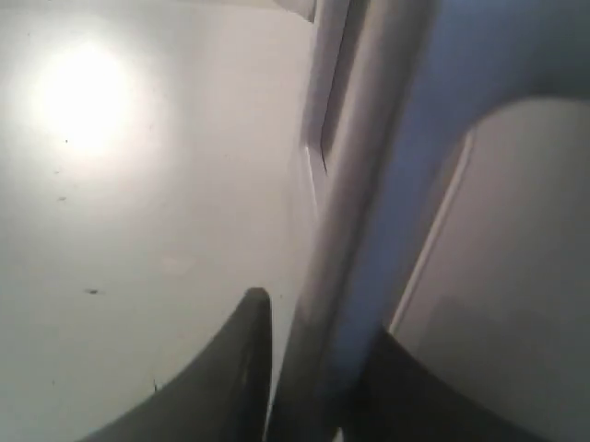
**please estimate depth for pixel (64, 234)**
I'd estimate 0.316 m.

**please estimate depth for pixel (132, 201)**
I'd estimate 0.363 m.

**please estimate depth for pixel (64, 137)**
I'd estimate 0.417 m.

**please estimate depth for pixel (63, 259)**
I'd estimate 0.297 m.

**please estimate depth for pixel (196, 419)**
I'd estimate 0.064 m.

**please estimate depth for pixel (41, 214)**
I'd estimate 0.326 m.

